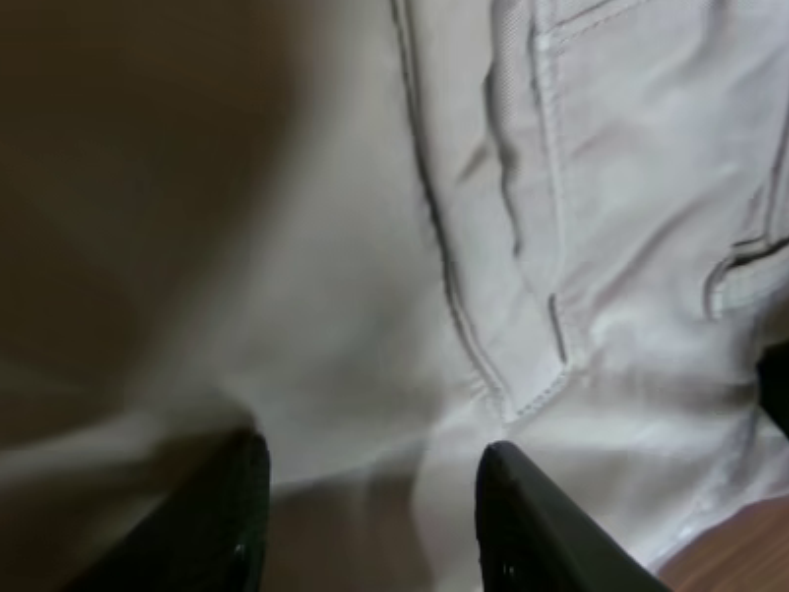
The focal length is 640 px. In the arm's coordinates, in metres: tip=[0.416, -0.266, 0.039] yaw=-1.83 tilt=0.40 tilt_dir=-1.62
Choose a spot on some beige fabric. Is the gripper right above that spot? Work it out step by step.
Beige fabric: at (343, 162)
Spot straight below the gripper: (336, 403)
Gap right in the image ≈ 0.001 m
Gap up in the image ≈ 0.043 m
Image right, in the arm's axes = (cos(yaw), sin(yaw)) = (cos(-1.83), sin(-1.83)) = (-0.256, -0.967)
Image up, in the arm's axes = (-sin(yaw), cos(yaw)) = (0.967, -0.256)
Move = gap right × image right + gap up × image up = 0.001 × (-0.256, -0.967) + 0.043 × (0.967, -0.256) = (0.041, -0.012) m
Goal = tip + move = (0.416, -0.266) + (0.041, -0.012) = (0.457, -0.278) m
Length of the move = √(0.041² + (-0.012)²) = 0.043 m
Lined up (within 0.02 m)? 0.043 ≥ 0.02, so no
